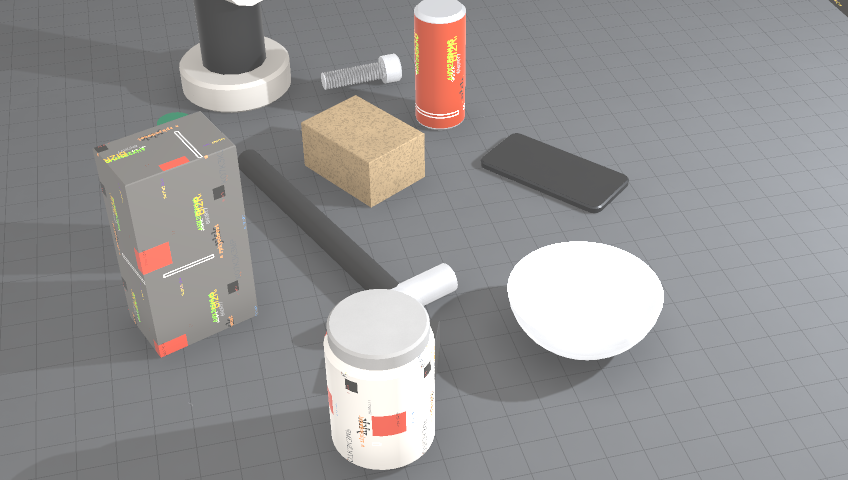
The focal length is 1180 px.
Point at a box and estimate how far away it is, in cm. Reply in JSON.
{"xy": [363, 150], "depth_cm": 113.4}
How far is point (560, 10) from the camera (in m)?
1.465
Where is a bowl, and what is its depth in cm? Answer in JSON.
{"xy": [585, 299], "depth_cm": 103.4}
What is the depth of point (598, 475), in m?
0.887
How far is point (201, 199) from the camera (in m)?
0.928
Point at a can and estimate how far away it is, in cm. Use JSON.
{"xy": [440, 63], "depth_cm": 120.2}
